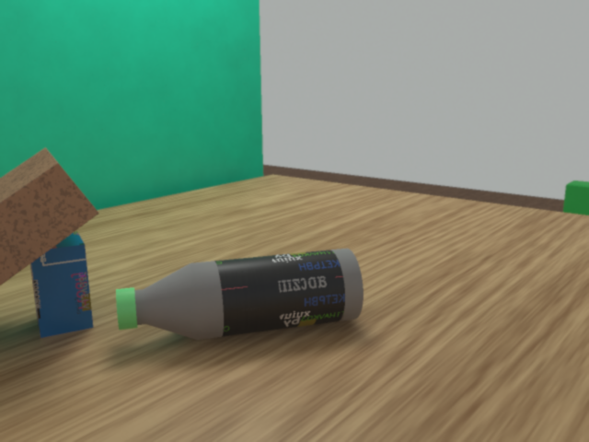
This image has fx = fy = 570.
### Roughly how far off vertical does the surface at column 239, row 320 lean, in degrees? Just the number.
17

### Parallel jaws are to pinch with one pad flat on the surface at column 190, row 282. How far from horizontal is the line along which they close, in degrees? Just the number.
47

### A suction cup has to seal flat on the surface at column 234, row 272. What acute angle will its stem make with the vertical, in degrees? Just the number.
29

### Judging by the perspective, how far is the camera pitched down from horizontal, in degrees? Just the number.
14

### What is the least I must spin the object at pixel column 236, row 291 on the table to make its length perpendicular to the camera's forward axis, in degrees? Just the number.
16

